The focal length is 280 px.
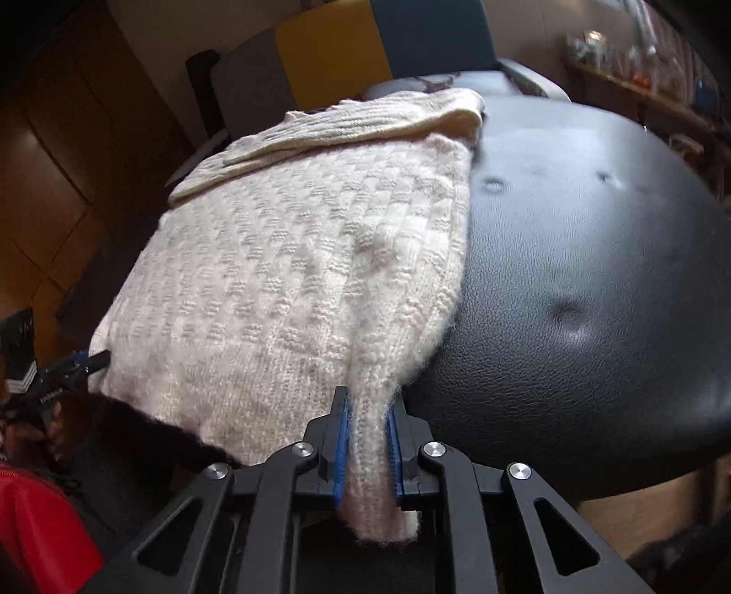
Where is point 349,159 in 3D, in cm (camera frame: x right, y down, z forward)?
(-1.8, -17.1, 26.6)

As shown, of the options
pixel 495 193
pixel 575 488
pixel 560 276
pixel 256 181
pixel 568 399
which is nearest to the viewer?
pixel 575 488

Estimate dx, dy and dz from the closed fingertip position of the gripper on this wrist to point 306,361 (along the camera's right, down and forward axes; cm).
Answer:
(-3.3, -1.4, 1.7)

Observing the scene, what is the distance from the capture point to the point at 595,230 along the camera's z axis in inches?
5.73

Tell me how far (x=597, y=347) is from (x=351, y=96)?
1080mm

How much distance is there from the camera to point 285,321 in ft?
0.541

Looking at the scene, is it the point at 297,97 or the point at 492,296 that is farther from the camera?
the point at 297,97

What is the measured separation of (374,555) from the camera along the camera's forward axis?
0.315ft

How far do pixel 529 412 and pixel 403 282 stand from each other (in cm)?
9.3

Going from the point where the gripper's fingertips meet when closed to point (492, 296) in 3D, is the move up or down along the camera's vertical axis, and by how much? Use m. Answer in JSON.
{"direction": "up", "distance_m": 0.049}

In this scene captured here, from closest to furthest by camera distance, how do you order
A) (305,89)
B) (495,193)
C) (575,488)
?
1. (575,488)
2. (495,193)
3. (305,89)

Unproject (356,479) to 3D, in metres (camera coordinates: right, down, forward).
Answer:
(-0.004, 0.059, 0.091)

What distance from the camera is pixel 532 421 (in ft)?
0.347

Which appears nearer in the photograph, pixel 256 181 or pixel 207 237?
pixel 207 237

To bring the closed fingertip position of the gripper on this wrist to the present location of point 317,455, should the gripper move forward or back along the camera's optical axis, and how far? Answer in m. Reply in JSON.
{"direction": "back", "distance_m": 0.055}

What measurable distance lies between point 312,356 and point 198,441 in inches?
3.74

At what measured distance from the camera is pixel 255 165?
0.326m

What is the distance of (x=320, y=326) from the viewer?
0.512 feet

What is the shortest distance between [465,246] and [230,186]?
1.061 feet

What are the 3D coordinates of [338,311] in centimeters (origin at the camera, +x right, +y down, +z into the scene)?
(-1.6, -0.4, 16.0)

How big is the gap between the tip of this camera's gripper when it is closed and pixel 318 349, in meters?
0.038

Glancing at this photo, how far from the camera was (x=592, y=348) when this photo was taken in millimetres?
111

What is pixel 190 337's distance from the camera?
6.91 inches

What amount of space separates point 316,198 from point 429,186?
0.100 meters

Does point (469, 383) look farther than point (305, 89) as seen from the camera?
No

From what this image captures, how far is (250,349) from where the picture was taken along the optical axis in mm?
159

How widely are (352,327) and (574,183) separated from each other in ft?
0.753
